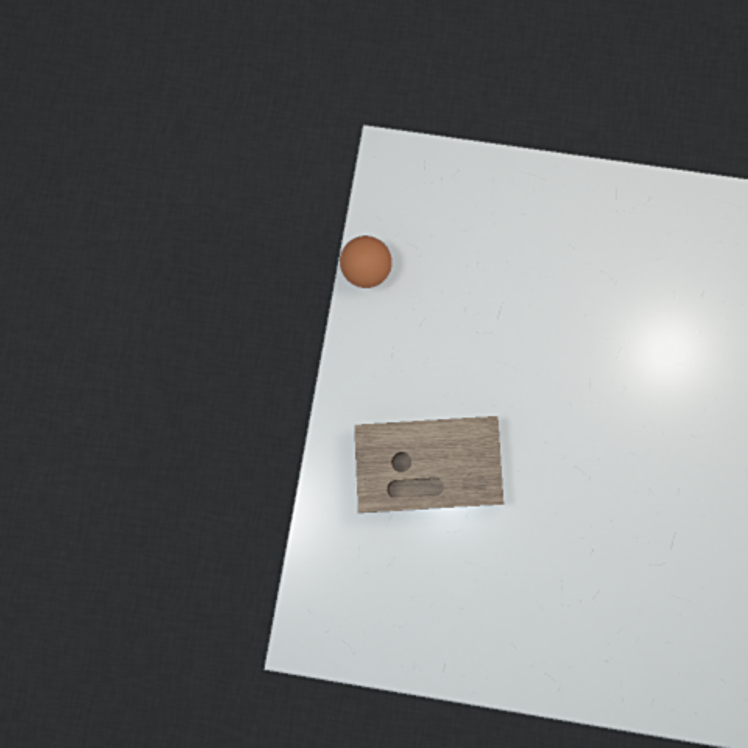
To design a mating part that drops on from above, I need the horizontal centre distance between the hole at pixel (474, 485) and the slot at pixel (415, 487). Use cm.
7 centimetres.
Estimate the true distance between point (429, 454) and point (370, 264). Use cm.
25 centimetres.
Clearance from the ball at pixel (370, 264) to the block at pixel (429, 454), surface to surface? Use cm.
17 centimetres.
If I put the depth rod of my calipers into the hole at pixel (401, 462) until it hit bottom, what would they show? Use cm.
3 centimetres.
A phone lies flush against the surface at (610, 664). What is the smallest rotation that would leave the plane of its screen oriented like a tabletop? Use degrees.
0°.
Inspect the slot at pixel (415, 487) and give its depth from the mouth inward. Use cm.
3 centimetres.
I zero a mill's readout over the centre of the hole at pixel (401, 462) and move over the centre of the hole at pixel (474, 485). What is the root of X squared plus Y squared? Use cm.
9 centimetres.
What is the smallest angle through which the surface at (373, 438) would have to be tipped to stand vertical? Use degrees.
90°.
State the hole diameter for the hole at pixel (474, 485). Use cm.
3 centimetres.
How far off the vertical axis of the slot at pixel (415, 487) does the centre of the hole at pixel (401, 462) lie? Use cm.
4 centimetres.
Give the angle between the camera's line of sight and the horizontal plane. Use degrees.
79°.
